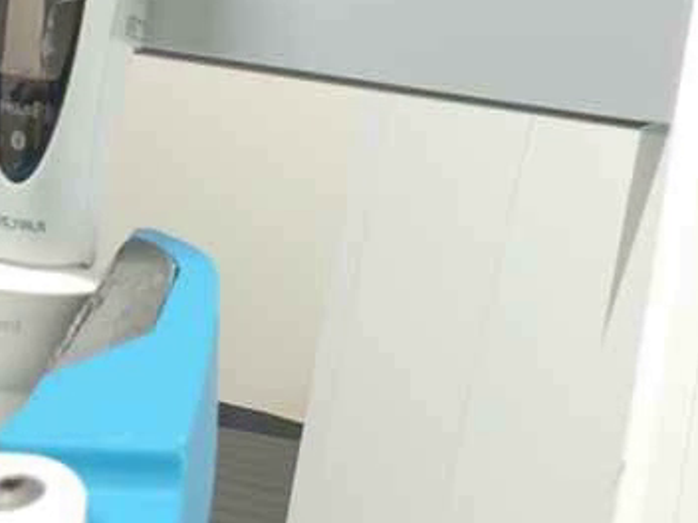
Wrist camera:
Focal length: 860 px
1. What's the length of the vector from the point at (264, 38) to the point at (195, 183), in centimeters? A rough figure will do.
84
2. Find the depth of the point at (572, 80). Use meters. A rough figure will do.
0.18
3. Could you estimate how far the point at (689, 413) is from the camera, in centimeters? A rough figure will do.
18
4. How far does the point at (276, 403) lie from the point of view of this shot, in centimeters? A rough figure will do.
106
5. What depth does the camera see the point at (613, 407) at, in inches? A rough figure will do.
7
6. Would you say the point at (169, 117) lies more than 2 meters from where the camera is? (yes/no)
no
